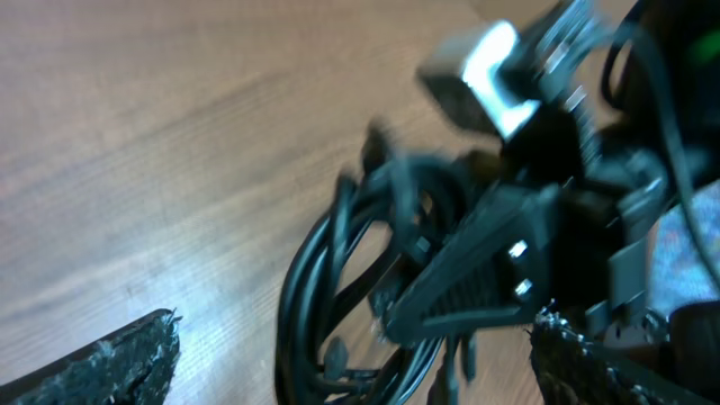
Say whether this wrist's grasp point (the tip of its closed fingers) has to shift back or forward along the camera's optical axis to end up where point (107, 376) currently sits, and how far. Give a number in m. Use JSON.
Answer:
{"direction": "back", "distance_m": 0.026}

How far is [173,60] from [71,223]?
206mm

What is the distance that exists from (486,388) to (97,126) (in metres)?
0.43

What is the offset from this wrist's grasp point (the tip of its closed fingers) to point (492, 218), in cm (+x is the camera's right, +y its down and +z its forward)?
(5.3, -2.8, 5.0)

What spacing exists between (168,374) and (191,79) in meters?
0.36

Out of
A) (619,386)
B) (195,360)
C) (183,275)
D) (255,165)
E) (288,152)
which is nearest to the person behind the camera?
(619,386)

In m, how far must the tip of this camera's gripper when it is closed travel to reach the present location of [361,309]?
0.24

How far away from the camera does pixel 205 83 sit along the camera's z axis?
0.39 meters

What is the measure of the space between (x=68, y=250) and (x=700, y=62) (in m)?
0.38

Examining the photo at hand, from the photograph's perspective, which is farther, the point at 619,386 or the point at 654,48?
the point at 654,48

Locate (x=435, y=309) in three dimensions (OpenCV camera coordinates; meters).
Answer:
(0.029, 0.041, 0.140)

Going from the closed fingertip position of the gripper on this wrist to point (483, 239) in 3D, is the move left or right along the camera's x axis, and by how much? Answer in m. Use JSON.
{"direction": "right", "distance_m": 0.048}

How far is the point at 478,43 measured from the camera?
138 millimetres

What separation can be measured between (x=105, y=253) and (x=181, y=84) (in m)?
0.19

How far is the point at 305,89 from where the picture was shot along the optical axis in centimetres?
45.2

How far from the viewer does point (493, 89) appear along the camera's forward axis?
0.14m

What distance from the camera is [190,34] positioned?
416 mm

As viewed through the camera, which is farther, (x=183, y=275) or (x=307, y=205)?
(x=307, y=205)

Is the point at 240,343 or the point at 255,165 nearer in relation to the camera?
the point at 240,343

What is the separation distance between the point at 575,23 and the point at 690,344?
311 mm

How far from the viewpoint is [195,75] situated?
1.273 ft

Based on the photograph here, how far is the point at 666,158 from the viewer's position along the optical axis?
0.17 meters

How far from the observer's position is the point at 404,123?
1.656 feet

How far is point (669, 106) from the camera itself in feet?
0.54

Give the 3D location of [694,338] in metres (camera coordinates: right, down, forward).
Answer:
(0.274, 0.111, 0.298)

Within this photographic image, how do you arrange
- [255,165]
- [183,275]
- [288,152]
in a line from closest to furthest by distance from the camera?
1. [183,275]
2. [255,165]
3. [288,152]

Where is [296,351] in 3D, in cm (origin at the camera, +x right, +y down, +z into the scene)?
(-2.3, 5.2, 12.8)
